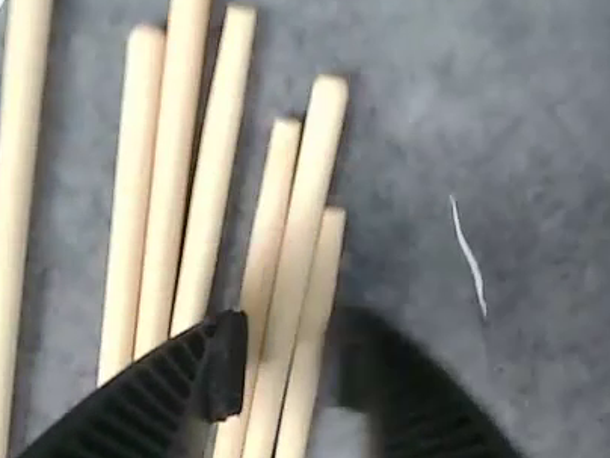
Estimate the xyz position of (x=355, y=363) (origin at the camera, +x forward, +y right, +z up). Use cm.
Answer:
(12.5, 0.9, -2.4)

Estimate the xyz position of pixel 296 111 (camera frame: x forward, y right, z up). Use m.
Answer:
(0.115, -0.001, 0.020)

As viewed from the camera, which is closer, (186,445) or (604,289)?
(186,445)

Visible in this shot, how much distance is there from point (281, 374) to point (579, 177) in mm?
65

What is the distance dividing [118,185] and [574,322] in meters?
0.088

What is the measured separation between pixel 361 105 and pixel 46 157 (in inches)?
2.20

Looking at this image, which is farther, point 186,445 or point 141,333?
point 141,333

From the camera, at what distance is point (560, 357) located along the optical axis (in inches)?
5.36

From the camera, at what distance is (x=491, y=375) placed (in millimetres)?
137

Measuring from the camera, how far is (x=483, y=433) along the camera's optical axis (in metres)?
0.099

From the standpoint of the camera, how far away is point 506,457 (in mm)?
95

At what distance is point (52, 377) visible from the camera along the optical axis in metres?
0.137

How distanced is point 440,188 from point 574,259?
2.9 centimetres

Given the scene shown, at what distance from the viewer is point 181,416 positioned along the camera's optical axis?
0.334 feet

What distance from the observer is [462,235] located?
12.4cm

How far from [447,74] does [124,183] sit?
57mm

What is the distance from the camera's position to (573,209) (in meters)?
0.123

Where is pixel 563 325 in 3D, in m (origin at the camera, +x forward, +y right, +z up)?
(0.133, 0.049, -0.018)

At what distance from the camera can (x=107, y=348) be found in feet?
0.428

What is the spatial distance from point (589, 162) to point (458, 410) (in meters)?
0.049
